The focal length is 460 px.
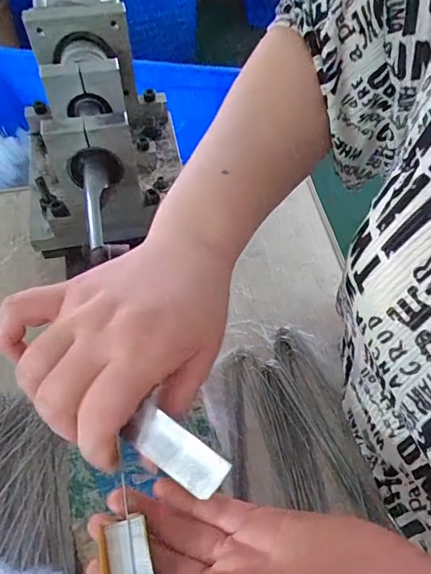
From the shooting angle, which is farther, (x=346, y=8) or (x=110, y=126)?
(x=110, y=126)

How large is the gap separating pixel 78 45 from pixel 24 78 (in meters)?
0.689

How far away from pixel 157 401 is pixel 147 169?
28.9 cm

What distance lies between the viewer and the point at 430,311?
20.1cm

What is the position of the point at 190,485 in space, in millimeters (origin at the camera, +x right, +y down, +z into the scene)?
(-12, 97, 215)

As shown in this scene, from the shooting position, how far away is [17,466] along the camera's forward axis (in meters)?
0.334

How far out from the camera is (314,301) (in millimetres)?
473

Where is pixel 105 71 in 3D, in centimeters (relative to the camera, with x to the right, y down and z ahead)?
(-8.7, -17.0, 38.2)

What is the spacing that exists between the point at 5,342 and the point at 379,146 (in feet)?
0.933

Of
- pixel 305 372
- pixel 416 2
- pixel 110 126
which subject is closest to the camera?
pixel 416 2

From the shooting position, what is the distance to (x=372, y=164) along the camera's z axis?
35.2cm

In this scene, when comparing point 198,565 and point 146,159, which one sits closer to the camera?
point 198,565

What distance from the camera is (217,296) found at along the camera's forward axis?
0.243m

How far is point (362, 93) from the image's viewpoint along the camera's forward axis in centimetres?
30.0

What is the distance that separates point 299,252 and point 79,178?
247 millimetres

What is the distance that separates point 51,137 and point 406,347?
27.3 centimetres

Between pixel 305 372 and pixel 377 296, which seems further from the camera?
pixel 305 372

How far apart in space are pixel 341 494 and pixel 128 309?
0.258 metres

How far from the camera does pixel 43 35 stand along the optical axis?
424 millimetres

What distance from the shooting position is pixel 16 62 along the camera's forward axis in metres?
0.982

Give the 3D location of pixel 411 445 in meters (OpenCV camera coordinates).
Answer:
(0.110, 0.089, 0.246)

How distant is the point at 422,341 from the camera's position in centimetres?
20.5

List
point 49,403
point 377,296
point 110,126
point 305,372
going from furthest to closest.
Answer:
point 305,372 > point 110,126 > point 377,296 > point 49,403
